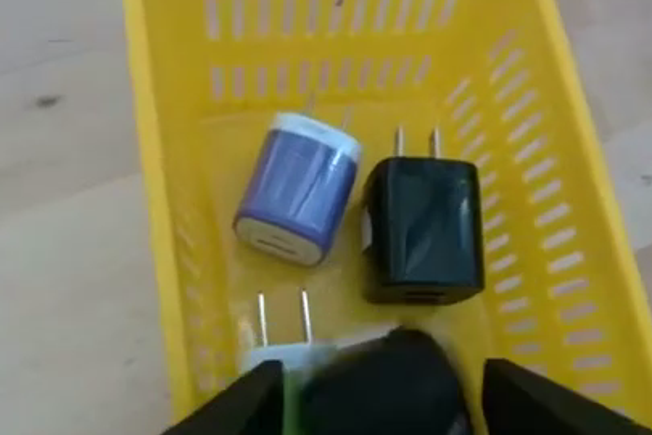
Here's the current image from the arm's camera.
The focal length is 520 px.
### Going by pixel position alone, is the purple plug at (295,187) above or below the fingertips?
above

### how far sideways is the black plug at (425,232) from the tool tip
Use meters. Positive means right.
0.016

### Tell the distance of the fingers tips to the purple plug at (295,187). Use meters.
0.065

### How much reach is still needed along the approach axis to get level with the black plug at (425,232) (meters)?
0.049

